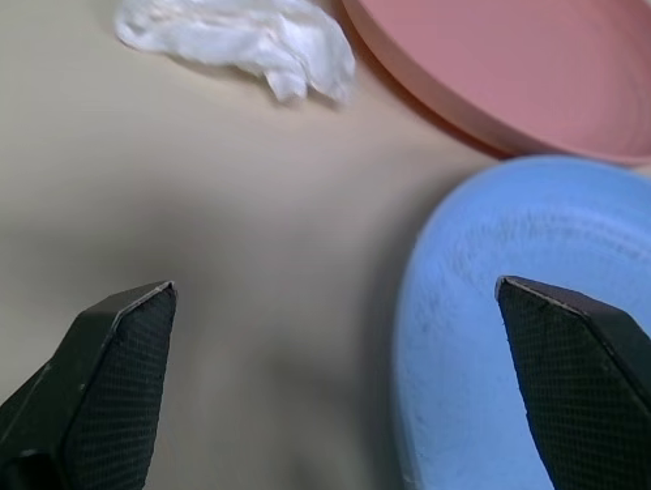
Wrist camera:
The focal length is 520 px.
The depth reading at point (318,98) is 20.8cm.
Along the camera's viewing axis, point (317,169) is 18.7cm out.
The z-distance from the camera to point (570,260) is 20.5cm.
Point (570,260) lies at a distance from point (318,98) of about 11.6cm.
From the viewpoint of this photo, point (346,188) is 18.7cm away.
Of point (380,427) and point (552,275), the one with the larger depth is point (552,275).
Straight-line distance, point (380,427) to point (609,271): 12.6cm.
